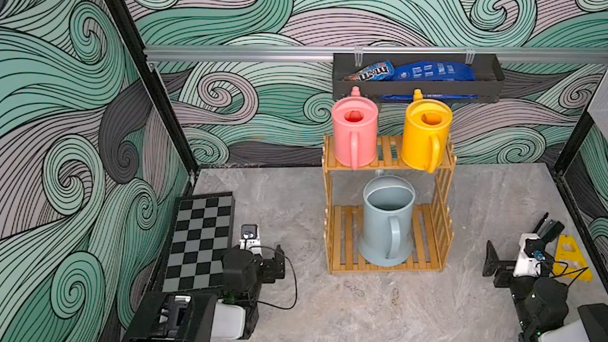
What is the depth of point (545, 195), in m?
1.177
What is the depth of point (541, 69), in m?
1.024
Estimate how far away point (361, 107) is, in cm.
79.0
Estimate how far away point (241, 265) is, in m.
0.734
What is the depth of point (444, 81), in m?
0.915
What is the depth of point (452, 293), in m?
0.956
